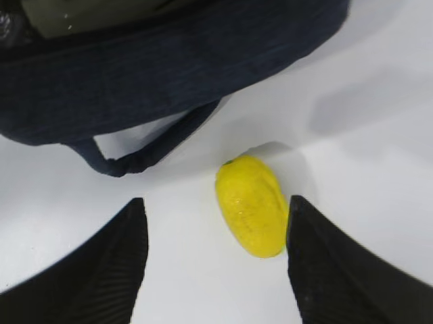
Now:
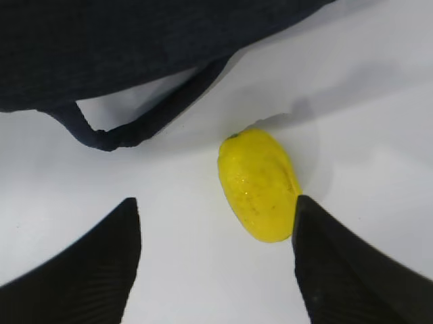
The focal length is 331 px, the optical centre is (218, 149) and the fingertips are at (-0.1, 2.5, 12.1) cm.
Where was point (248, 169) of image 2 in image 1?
[241, 191]
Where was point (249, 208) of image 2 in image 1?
[243, 226]
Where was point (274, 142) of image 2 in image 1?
[264, 166]
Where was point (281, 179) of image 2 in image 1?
[272, 199]
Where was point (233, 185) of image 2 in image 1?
[228, 206]
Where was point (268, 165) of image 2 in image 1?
[259, 187]
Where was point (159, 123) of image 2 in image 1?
[162, 152]
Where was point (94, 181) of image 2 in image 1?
[104, 205]
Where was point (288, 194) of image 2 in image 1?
[278, 212]
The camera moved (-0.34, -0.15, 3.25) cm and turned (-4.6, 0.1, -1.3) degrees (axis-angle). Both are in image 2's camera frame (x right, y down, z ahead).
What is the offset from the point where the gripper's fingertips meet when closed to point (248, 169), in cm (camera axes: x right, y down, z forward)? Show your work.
Same point in image 1: (241, 191)
Lens distortion: small
With the camera's turn undone = (241, 191) rotated by (4.6, -0.1, 1.3) degrees = (240, 165)
Shift in x = 240 - 248 = -8 px, too small to triangulate
Depth by eye ≈ 19.1 cm
Right of the camera = (x - centre x) × depth / focal length = (248 - 218) × 19.1 / 331 = 1.7 cm
Down from the camera = (y - centre y) × depth / focal length = (169 - 149) × 19.1 / 331 = 1.2 cm
From the fingertips = (right, down, depth) - fingertips = (1.7, 1.2, 19.1) - (-0.1, 2.5, 12.1) = (1.8, -1.3, 7.0) cm
Would the fingertips close on that exact spot? no
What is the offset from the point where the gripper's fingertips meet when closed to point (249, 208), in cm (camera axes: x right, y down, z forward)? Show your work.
Same point in image 1: (243, 226)
Lens distortion: small
With the camera's turn undone = (243, 226) rotated by (4.6, -0.1, 1.3) degrees = (241, 199)
Shift in y = 199 - 208 = -9 px, too small to triangulate
Depth by eye ≈ 19.1 cm
Right of the camera = (x - centre x) × depth / focal length = (249 - 218) × 19.1 / 331 = 1.8 cm
Down from the camera = (y - centre y) × depth / focal length = (208 - 149) × 19.1 / 331 = 3.4 cm
From the fingertips = (right, down, depth) - fingertips = (1.8, 3.4, 19.1) - (-0.1, 2.5, 12.1) = (1.9, 0.9, 7.0) cm
Would the fingertips close on that exact spot? no
